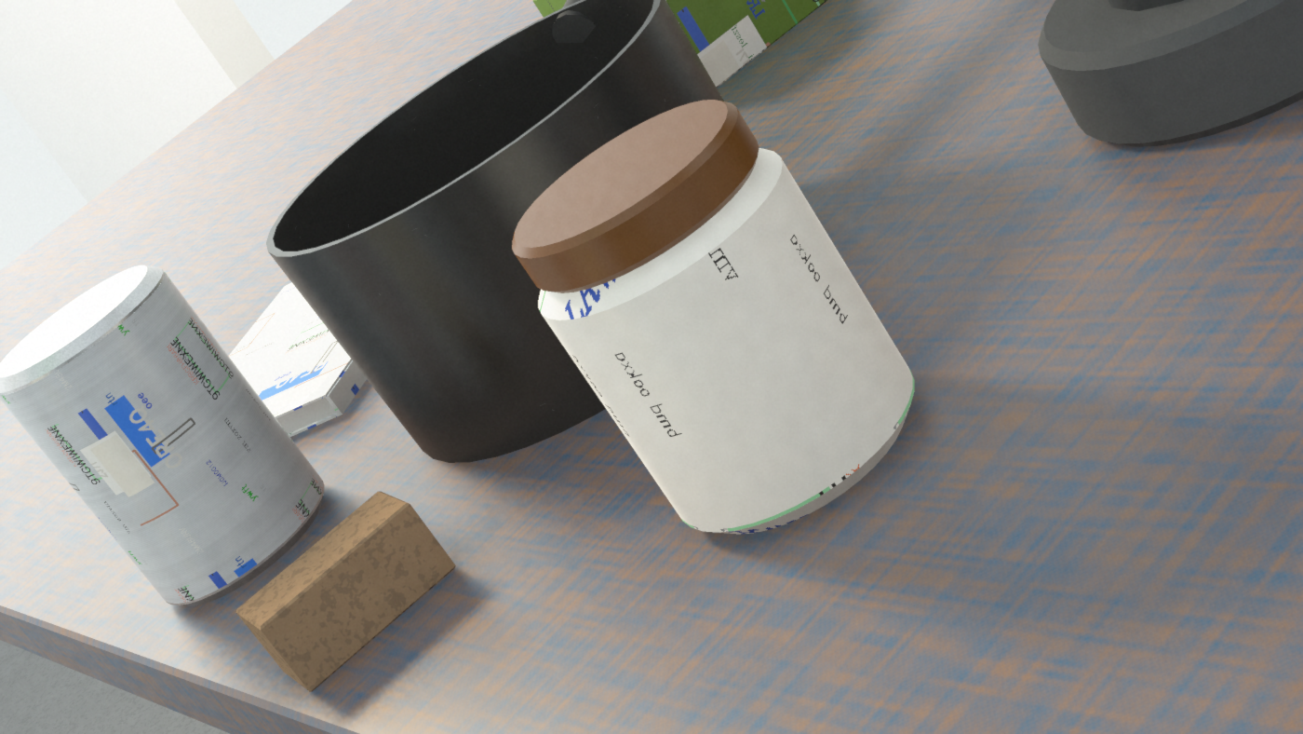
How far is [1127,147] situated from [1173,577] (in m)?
0.23

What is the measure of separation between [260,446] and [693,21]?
0.32 m

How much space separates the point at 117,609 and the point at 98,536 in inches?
4.20

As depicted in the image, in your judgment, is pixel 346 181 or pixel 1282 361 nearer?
pixel 1282 361

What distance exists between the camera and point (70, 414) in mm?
703

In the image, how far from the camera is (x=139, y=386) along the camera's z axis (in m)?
0.70

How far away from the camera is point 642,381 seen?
52.3 cm

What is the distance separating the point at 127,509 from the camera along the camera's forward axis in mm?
721

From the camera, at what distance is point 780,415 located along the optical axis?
1.714ft

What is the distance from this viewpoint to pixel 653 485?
2.002 feet

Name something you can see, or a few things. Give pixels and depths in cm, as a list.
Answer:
- pot (450, 250): 65.8 cm
- can (162, 437): 71.1 cm

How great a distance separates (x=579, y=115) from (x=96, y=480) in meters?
0.22

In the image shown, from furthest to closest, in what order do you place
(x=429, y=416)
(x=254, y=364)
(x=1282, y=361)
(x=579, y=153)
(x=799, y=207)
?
(x=254, y=364) → (x=429, y=416) → (x=579, y=153) → (x=799, y=207) → (x=1282, y=361)

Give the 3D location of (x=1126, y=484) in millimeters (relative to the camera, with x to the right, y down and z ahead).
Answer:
(110, 27, 466)

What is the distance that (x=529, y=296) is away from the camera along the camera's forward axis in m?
0.67

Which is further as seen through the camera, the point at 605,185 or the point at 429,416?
the point at 429,416

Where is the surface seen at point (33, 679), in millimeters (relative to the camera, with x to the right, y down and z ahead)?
(-1083, 548, 3514)

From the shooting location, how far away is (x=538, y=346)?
673 mm
